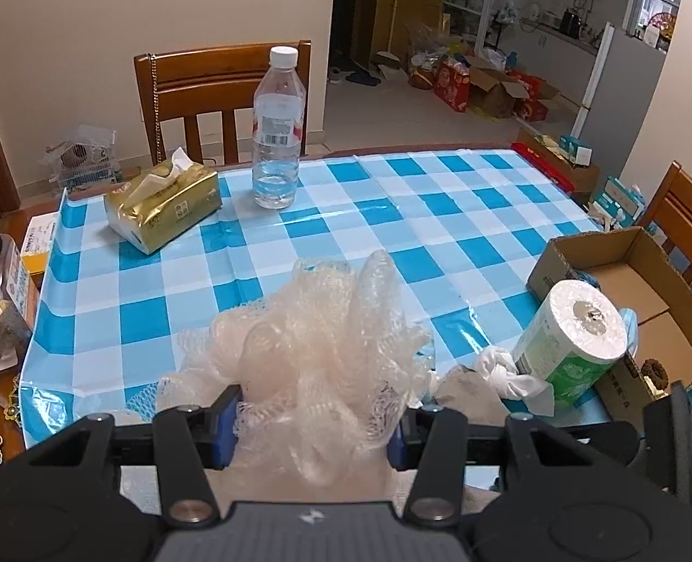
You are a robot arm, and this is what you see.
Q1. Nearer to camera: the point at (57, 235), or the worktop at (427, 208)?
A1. the point at (57, 235)

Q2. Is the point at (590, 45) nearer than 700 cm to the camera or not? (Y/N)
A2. Y

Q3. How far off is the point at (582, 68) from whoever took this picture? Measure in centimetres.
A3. 327.7 cm

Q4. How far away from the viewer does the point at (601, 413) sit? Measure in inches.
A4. 15.2 in

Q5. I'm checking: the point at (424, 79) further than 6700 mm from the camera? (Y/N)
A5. N

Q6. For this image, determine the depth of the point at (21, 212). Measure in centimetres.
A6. 48.4 cm

